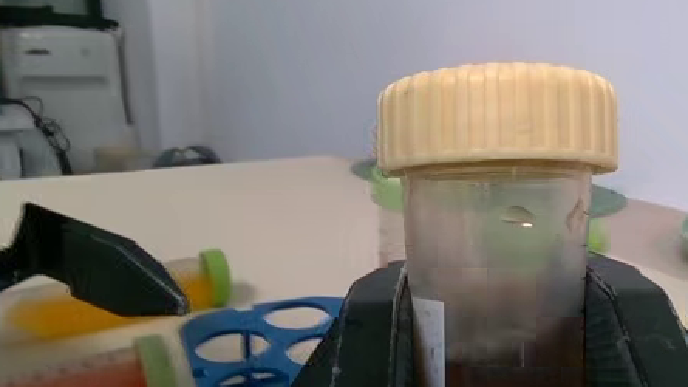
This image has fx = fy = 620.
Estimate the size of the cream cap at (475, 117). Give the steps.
Physical span: about 3.2 cm
Opposite edges: (379, 118), (615, 117)
Span in the image = sqrt((615 - 379)^2 + (118 - 117)^2) = 236 px
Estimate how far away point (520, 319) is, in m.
0.078
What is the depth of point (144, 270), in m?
0.201
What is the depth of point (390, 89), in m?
0.081
